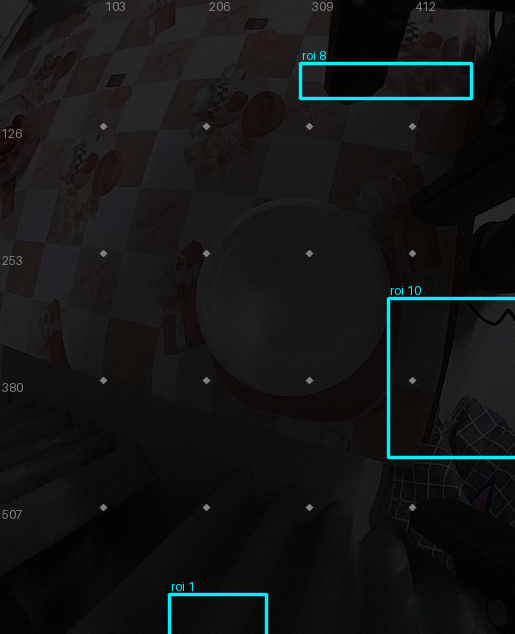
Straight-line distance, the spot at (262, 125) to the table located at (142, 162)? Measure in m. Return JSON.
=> {"estimate_m": 0.128}
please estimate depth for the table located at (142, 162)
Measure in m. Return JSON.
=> {"estimate_m": 0.374}
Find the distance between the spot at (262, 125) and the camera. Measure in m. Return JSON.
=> {"estimate_m": 0.340}
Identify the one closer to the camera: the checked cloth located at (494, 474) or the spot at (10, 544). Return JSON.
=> {"estimate": "spot at (10, 544)"}
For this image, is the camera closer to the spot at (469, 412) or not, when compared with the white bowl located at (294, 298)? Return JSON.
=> {"estimate": false}
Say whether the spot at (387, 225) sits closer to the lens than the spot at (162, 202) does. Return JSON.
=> {"estimate": true}
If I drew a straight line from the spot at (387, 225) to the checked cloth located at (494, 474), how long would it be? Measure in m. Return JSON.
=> {"estimate_m": 0.549}
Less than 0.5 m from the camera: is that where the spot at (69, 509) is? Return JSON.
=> {"estimate": false}
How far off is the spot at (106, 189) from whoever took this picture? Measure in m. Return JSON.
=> {"estimate_m": 0.386}
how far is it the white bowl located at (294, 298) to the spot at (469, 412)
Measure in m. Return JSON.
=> {"estimate_m": 0.629}
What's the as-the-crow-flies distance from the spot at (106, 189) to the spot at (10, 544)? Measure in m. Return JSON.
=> {"estimate_m": 0.548}
